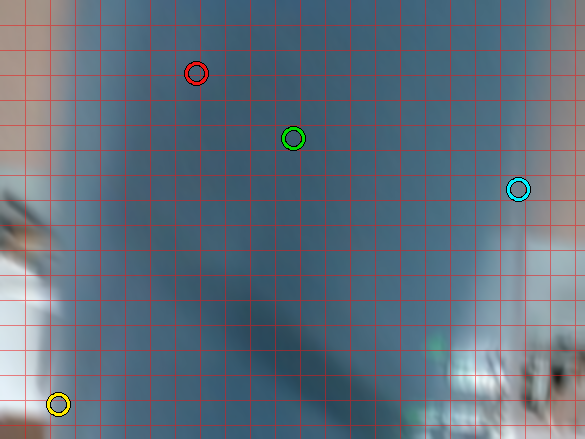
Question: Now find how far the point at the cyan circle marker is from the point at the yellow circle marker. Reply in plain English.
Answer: Measured point to point, the point at the yellow circle marker and the point at the cyan circle marker are 3.4 inches apart.

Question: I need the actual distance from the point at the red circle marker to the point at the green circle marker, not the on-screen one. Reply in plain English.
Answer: The distance from the point at the red circle marker to the point at the green circle marker is 0.7 inches.

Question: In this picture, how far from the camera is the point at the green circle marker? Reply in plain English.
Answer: The point at the green circle marker lies at roughly 5.0 inches from the camera.

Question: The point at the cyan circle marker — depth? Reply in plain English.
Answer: The distance from the camera to the point at the cyan circle marker is 5.1 inches.

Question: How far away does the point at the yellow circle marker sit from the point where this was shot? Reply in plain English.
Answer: Along the camera's viewing axis, the point at the yellow circle marker is 5.6 inches out.

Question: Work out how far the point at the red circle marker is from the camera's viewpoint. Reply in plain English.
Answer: The point at the red circle marker has a depth from the camera of 5.0 inches.

